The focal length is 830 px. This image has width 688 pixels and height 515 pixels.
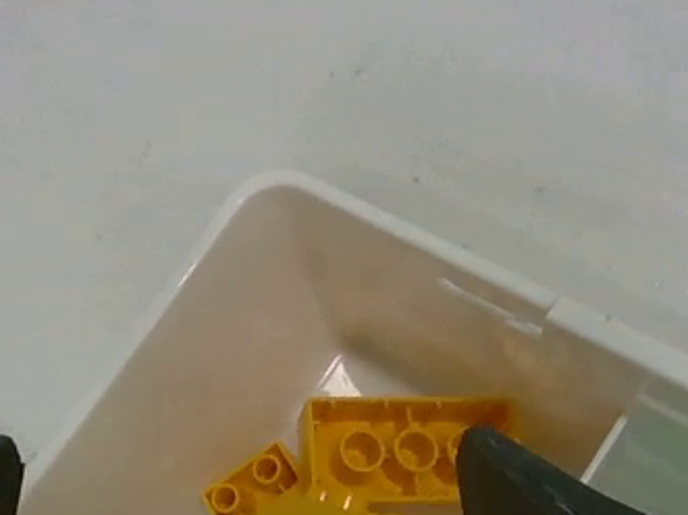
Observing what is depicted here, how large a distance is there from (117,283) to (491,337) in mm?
171

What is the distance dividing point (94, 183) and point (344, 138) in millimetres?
110

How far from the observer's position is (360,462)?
0.236m

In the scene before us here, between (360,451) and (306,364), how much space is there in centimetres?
4.5

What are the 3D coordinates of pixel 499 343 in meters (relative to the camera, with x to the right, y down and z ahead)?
(0.040, 0.022, 0.214)

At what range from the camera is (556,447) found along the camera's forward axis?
9.61 inches

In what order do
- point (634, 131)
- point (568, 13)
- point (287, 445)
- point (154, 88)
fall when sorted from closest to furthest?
point (287, 445)
point (634, 131)
point (568, 13)
point (154, 88)

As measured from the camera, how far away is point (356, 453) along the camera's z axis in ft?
0.784

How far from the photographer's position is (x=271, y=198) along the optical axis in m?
0.220

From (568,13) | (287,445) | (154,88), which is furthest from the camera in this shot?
(154,88)

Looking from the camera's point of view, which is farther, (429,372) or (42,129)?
(42,129)

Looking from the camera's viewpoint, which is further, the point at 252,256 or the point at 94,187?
the point at 94,187

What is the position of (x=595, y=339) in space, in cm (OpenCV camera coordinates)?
(5.3, 1.8, 18.0)

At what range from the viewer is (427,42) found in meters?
0.346

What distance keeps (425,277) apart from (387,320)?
4.3 cm

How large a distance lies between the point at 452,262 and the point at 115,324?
16.8 cm

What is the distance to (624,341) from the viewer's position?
17.8cm

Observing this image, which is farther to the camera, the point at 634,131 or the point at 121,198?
the point at 121,198

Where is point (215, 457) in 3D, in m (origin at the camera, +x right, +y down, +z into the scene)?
(-0.041, 0.064, 0.254)

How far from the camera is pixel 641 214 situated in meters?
0.292

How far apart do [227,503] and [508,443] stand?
14.9 cm

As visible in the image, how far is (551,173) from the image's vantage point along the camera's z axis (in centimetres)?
30.7

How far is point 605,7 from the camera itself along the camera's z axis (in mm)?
334
